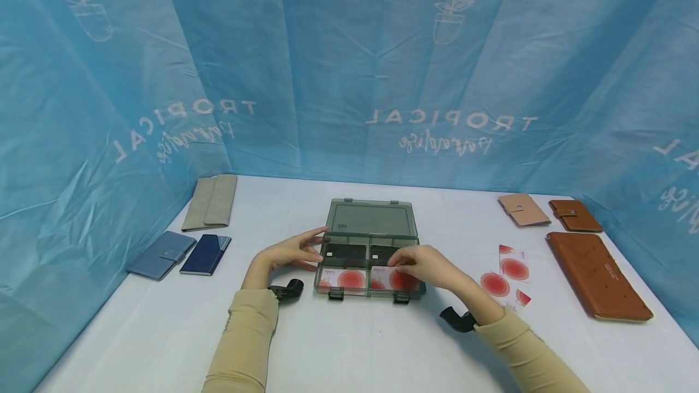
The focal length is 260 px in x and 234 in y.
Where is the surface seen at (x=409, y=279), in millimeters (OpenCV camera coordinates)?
(95, 167, 471)

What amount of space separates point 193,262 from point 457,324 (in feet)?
1.621

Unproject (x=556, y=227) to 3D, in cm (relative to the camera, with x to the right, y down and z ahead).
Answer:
(47.2, 8.4, 62.3)

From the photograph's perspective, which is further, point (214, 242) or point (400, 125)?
point (400, 125)

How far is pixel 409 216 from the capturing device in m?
0.625

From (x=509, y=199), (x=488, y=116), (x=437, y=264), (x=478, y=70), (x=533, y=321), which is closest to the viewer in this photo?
(x=437, y=264)

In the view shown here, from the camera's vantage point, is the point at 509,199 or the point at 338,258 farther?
the point at 509,199

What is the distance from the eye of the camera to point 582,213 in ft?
2.101

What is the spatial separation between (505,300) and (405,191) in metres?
0.350

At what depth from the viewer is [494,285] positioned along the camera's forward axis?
0.507m

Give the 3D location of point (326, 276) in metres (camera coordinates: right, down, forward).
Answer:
(-0.057, 0.175, 0.511)

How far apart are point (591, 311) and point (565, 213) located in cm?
27.2

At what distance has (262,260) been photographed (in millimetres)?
452

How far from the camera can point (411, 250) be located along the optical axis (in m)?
0.437

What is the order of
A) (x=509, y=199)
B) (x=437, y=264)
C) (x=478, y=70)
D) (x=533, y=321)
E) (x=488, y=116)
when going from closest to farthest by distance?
(x=437, y=264) < (x=533, y=321) < (x=478, y=70) < (x=488, y=116) < (x=509, y=199)

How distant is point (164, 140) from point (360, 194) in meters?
0.462

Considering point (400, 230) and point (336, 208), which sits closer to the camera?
point (400, 230)

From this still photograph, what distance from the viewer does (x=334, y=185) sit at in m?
0.728

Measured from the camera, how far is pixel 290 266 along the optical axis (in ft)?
1.761

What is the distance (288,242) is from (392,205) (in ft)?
0.914

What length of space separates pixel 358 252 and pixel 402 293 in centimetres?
13.3

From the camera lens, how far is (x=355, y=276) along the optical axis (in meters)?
0.510

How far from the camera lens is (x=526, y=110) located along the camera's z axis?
56.1 centimetres
